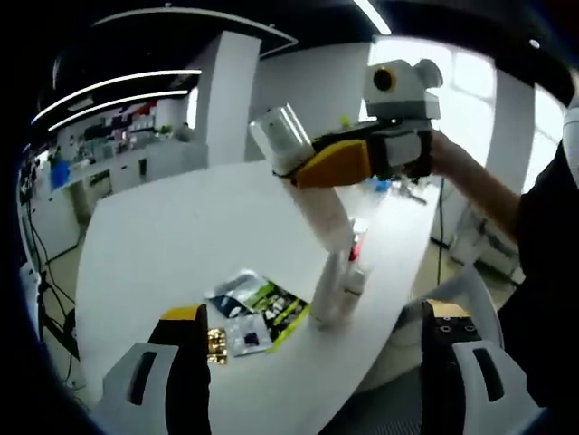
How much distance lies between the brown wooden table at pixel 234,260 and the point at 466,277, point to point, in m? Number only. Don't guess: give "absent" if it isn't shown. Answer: absent
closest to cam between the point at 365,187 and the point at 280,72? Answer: point at 365,187
